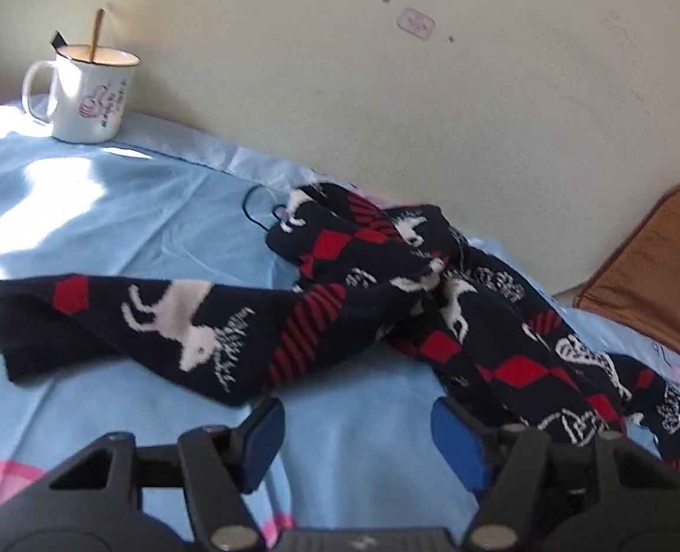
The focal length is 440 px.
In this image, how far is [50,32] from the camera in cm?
36.6

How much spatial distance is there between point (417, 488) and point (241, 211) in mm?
258

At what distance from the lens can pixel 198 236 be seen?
0.312m

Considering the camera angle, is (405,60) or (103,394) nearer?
(103,394)

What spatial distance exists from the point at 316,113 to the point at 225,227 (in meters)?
0.176

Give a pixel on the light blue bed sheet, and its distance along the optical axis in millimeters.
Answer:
(119, 208), 298 millimeters

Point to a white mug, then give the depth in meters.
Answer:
(89, 96), 0.330 meters

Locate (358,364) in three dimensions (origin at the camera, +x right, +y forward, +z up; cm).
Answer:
(1.2, 27.5, -5.6)

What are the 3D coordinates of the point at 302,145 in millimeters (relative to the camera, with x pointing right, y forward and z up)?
(-41, 455, 140)

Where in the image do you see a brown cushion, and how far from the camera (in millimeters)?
(671, 266), 474 millimeters

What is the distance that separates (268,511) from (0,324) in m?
0.158

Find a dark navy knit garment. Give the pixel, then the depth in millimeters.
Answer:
[354, 278], 284 millimeters

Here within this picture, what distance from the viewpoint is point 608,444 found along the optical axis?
0.077 m

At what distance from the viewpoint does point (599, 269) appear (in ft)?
1.662

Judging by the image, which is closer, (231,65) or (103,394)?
(103,394)

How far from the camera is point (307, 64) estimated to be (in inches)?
15.97

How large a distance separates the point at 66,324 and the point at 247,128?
32.0 cm

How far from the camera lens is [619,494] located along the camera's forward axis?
0.059 meters

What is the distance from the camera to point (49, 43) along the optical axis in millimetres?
375

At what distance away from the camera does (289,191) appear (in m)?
0.426
